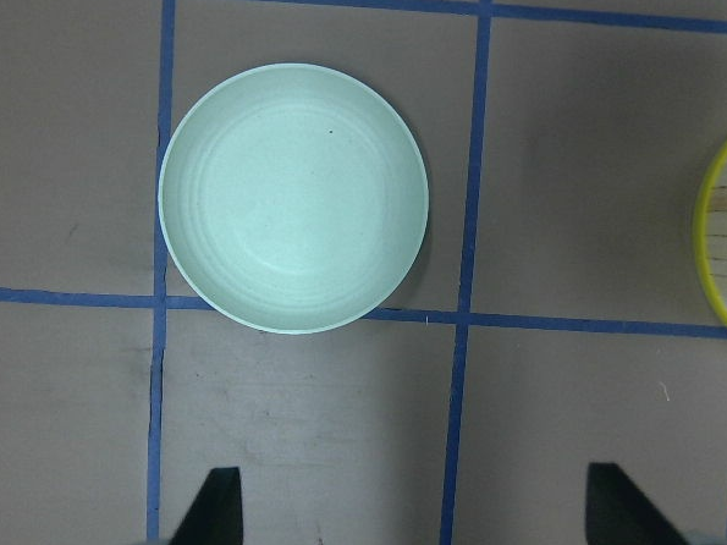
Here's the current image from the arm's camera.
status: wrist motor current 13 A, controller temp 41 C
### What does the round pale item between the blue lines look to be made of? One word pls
Plastic

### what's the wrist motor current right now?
13 A

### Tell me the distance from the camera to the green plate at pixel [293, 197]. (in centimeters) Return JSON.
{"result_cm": 44.4}

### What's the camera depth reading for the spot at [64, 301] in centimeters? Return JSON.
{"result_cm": 45.2}

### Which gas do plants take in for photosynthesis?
Carbon dioxide

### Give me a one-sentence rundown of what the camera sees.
A pale green round plate sits on a grey surface marked with a grid of blue lines, with part of a yellow-rimmed round object at the right edge and dark gripper fingertips at the bottom.

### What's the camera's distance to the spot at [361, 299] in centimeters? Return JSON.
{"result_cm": 43.9}

